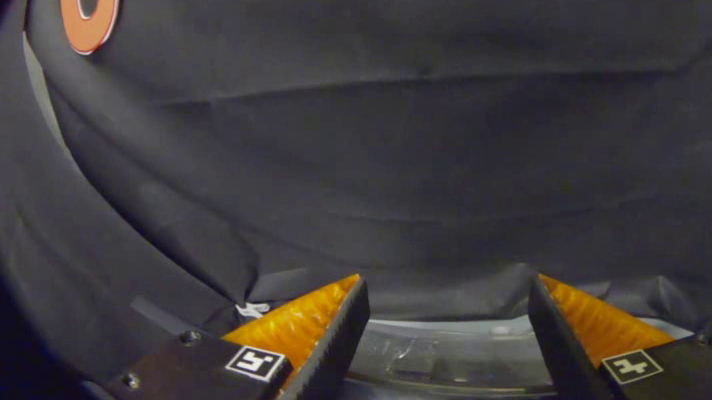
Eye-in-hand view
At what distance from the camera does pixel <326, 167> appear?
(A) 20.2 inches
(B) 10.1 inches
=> (A) 20.2 inches
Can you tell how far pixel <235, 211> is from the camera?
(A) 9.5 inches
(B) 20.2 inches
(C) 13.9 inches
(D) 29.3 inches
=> (D) 29.3 inches
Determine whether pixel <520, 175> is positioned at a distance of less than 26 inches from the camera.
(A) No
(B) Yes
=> (B) Yes
